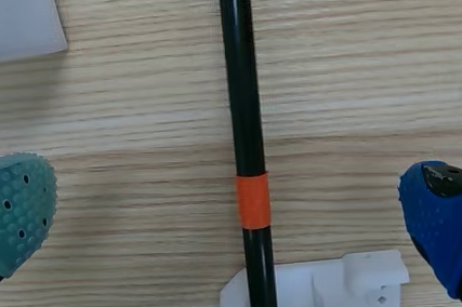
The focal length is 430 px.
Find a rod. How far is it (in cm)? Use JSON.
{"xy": [240, 67], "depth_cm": 15.5}
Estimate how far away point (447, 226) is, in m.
0.09
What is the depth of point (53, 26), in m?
0.16
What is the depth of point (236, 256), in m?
0.20
